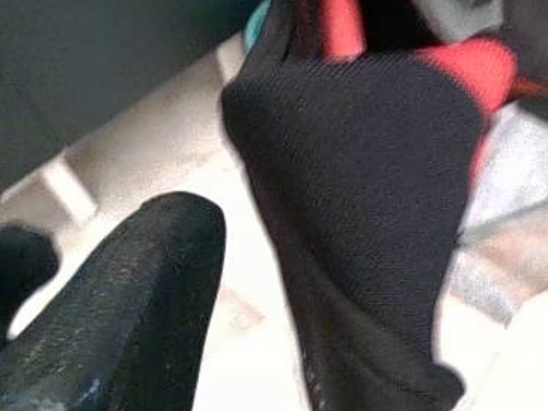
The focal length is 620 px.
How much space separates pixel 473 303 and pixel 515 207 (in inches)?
7.25

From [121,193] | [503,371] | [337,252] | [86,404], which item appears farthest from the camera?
[121,193]

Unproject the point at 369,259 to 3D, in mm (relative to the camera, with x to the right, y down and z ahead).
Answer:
(15, 9, 96)

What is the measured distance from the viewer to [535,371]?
0.77m

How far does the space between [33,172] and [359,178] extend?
843 mm

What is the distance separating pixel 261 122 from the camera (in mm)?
103

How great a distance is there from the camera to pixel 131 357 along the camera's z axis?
6.6cm

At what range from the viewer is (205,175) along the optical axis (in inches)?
41.34

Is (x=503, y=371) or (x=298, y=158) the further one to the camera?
(x=503, y=371)

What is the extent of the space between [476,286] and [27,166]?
643 millimetres

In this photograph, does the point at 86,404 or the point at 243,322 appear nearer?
the point at 86,404

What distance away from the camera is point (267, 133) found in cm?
10.3

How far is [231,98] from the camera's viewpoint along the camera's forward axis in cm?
10.7

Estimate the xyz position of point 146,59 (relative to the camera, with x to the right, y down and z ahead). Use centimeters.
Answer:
(-17.5, -20.5, 87.4)

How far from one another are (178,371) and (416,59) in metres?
0.06

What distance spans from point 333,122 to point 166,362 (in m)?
0.05

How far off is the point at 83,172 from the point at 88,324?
108.0 cm

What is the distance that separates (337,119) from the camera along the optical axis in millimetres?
99

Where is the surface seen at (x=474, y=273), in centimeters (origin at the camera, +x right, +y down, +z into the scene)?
(29.7, 10.1, 86.7)

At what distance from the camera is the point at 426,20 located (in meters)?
0.14

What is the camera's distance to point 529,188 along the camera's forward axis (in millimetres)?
931

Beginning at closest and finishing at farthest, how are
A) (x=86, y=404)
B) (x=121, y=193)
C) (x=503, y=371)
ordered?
(x=86, y=404), (x=503, y=371), (x=121, y=193)

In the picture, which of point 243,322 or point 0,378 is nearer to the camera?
point 0,378
